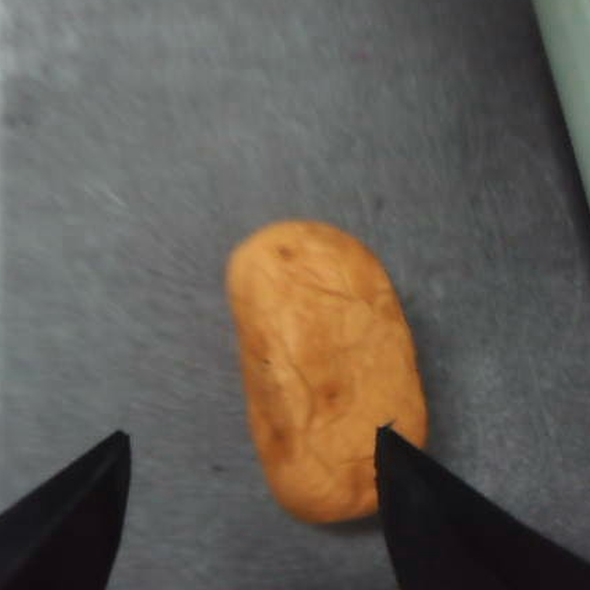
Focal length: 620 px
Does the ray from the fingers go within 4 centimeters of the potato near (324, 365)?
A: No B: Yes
B
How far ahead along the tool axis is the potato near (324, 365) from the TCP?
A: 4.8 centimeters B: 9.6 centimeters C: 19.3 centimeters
A
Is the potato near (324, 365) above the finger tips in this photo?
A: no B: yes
B
